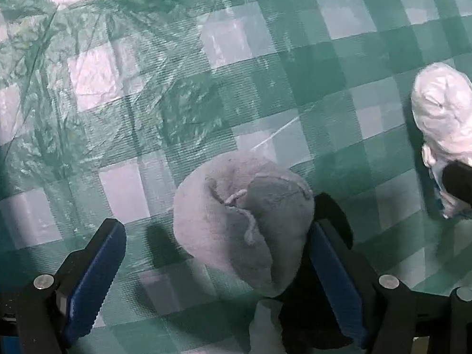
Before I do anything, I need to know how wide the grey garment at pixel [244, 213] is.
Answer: 56 millimetres
